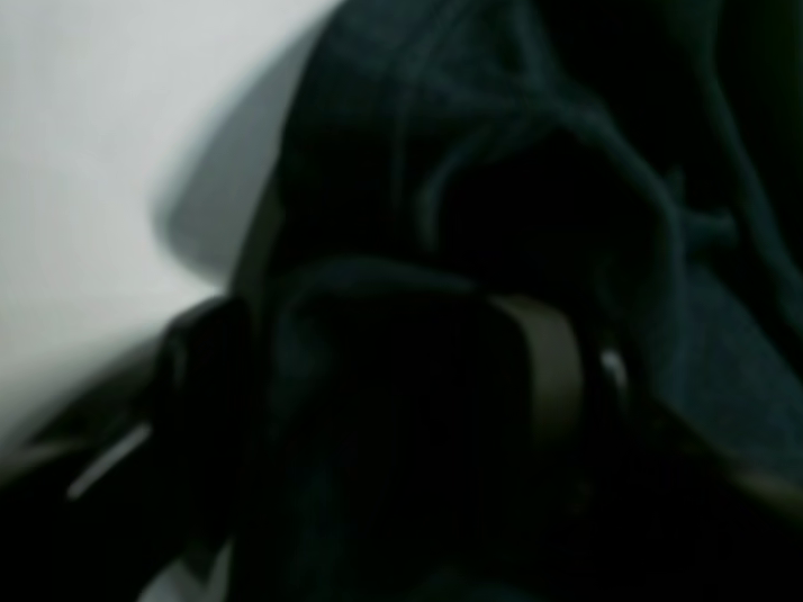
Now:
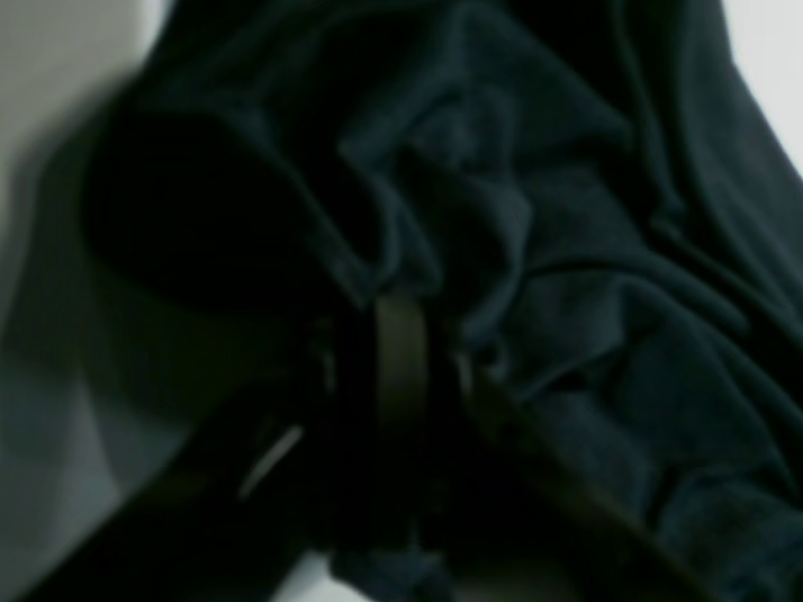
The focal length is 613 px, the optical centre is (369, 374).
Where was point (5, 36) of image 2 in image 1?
out of view
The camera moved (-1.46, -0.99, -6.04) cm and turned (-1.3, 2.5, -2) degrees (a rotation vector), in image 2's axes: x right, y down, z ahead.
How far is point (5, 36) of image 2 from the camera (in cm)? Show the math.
Match in image 1: out of view, so can't triangulate
Estimated depth ≈ 14.5 cm
